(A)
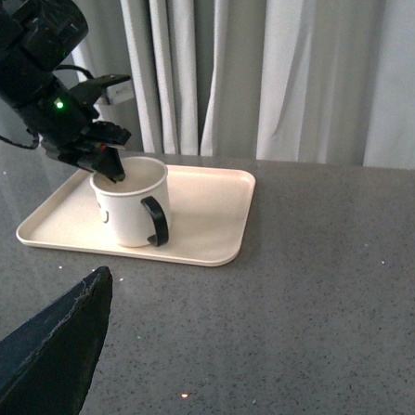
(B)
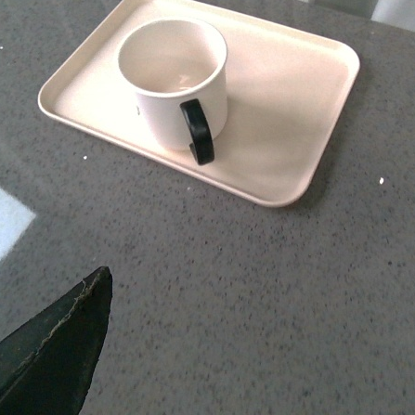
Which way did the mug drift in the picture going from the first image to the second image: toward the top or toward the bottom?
toward the top

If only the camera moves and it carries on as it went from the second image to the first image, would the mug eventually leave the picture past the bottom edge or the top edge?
the bottom edge

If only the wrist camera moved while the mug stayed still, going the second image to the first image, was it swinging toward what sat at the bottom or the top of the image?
the top

